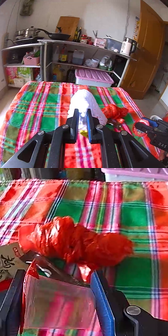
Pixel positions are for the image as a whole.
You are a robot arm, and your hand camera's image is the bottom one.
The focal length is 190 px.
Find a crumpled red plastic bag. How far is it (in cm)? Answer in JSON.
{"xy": [78, 240], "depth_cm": 20.8}
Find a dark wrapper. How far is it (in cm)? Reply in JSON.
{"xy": [50, 268], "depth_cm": 22.2}
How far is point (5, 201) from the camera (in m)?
0.378
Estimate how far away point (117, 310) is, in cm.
7.7
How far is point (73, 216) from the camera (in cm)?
30.9
